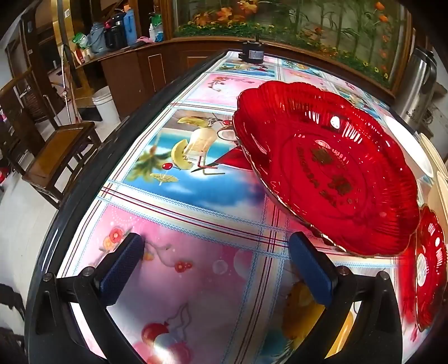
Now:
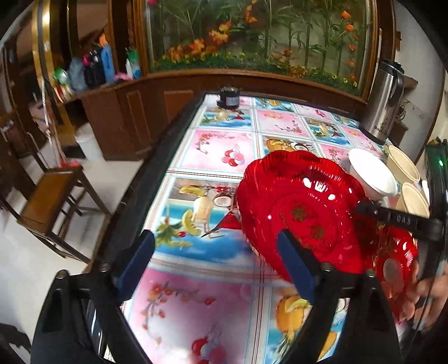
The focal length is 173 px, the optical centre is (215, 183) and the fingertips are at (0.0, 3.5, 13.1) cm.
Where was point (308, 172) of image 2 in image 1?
[337, 112]
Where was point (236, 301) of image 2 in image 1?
[225, 274]
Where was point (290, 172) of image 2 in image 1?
[314, 108]
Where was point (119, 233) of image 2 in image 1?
[94, 165]
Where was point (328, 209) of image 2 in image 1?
[358, 164]
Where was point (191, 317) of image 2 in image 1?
[151, 287]
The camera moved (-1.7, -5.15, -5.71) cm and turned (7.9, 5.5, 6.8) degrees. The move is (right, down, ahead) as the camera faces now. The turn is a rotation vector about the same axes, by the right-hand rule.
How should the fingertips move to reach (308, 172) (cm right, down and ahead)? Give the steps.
Match in image 1: (337, 112)
Lens distortion: too large to triangulate
Depth by eye ≈ 24.2 cm
Right of the camera ≈ 14.5 cm
Down from the camera ≈ -1.8 cm
Offset = (right, down, depth) − fingertips = (14.5, -1.8, 24.2) − (0.0, 3.5, 13.1) = (14.5, -5.3, 11.1) cm
Between the fingers? no
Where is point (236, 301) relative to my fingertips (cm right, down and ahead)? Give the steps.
Match in image 1: (225, 274)
Lens distortion: too large to triangulate
Depth by eye ≈ 14.8 cm
Right of the camera ≈ 2.2 cm
Down from the camera ≈ 12.2 cm
Offset = (right, down, depth) − fingertips = (2.2, 12.2, 14.8) − (0.0, 3.5, 13.1) = (2.2, 8.7, 1.7) cm
Between the fingers? no
